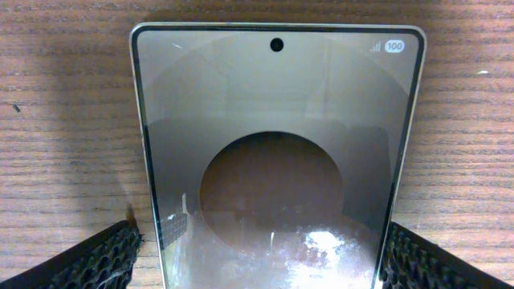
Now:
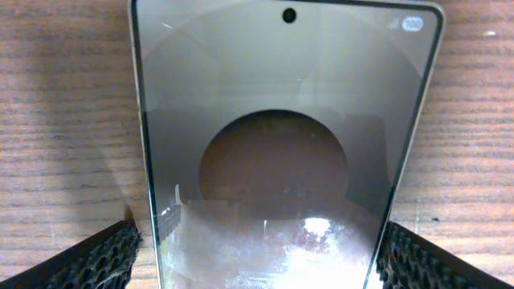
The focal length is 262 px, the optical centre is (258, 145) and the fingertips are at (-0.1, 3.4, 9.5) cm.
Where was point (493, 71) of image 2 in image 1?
[487, 106]
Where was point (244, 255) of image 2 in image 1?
[247, 272]
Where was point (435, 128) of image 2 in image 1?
[433, 158]
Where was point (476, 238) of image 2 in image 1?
[477, 263]
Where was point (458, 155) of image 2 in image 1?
[455, 183]
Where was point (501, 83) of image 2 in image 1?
[495, 116]
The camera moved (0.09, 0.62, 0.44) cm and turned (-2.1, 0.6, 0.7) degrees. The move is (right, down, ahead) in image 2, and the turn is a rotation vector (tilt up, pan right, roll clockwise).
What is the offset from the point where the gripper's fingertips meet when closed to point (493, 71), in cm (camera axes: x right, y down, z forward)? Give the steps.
Same point in image 1: (487, 106)
Lens distortion: small
Without the rotation = (487, 106) rotated by (2.1, -0.6, -0.7) degrees = (483, 94)
Parallax in y = 94 − 71 = 23 px
Pixels from centre = 94 − 145 = -51 px
Depth = (focal length × move down − pixels from centre × move ahead) / parallax = (262 × 0.62 − (-51) × 0.44) / 23 = (162.44 − (-22.44)) / 23 = 184.88 / 23 = 8.0 cm
Right of the camera = (x − centre x) × depth / focal length = (493 − 258) × 8.0 / 262 = 7.2 cm
Down from the camera = (y − centre y) × depth / focal length = (71 − 145) × 8.0 / 262 = -2.3 cm
From the fingertips = (right, down, depth) − fingertips = (7.2, -2.3, 8.0) − (-0.1, 3.4, 9.5) = (7.3, -5.7, -1.5) cm
Between the fingers? no
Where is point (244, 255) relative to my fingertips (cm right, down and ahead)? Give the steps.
Same point in image 1: (247, 272)
Lens distortion: small, but the parallax is too slight for a reliable depth
Depth by eye ≈ 9.9 cm
Right of the camera = (x − centre x) × depth / focal length = (244 − 258) × 9.9 / 262 = -0.5 cm
Down from the camera = (y − centre y) × depth / focal length = (255 − 145) × 9.9 / 262 = 4.2 cm
From the fingertips = (right, down, depth) − fingertips = (-0.5, 4.2, 9.9) − (-0.1, 3.4, 9.5) = (-0.4, 0.8, 0.4) cm
Between the fingers? yes
